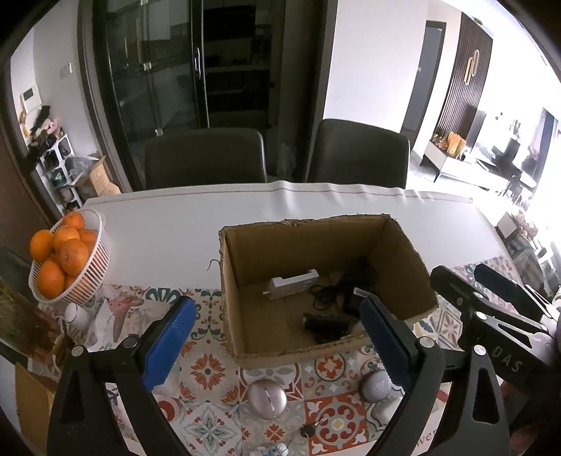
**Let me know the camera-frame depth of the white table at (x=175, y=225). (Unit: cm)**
Roughly 44.6 cm.

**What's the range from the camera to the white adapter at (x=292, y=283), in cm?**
Close to 30.5 cm.

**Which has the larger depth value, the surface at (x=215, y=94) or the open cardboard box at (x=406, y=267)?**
The surface at (x=215, y=94) is further away.

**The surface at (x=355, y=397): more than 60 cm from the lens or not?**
no

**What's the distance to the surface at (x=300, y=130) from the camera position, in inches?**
56.8 in, roughly.

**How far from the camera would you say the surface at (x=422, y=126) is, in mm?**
Roughly 2084 mm from the viewpoint.

